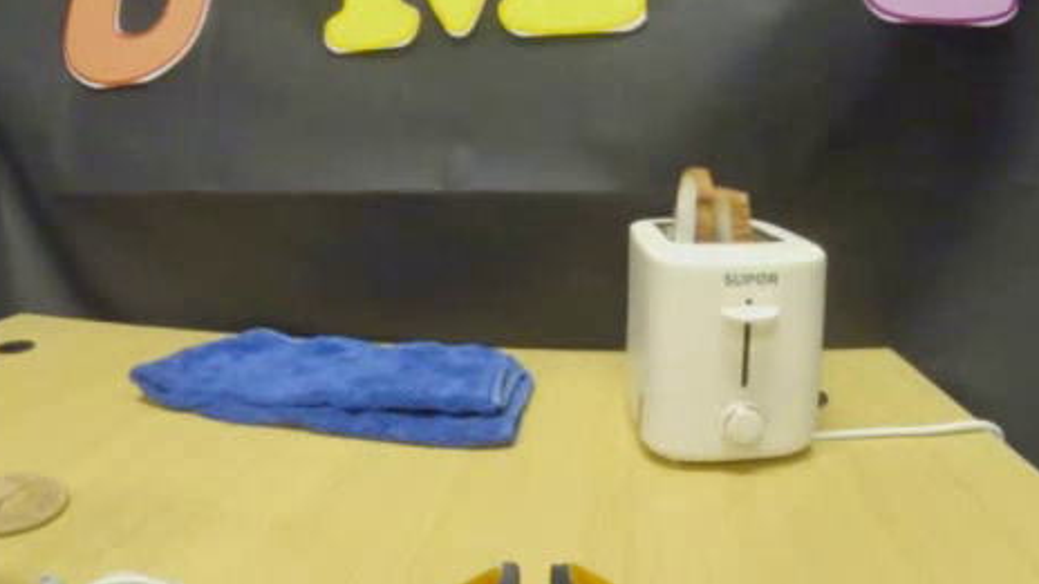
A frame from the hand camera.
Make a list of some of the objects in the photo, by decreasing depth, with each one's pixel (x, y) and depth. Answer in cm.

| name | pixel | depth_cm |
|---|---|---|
| blue towel | [417, 392] | 56.0 |
| white toaster | [724, 338] | 45.1 |

